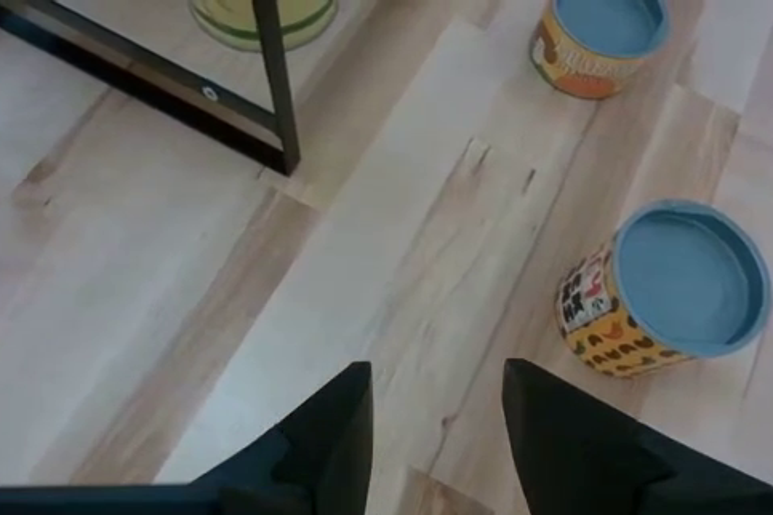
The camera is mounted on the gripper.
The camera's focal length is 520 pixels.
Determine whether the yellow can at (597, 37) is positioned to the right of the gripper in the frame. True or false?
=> true
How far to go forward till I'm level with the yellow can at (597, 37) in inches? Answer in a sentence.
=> The yellow can at (597, 37) is 7.9 inches ahead.
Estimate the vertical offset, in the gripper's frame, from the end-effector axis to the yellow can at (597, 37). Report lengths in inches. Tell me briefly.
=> A correction of 3.5 inches up.
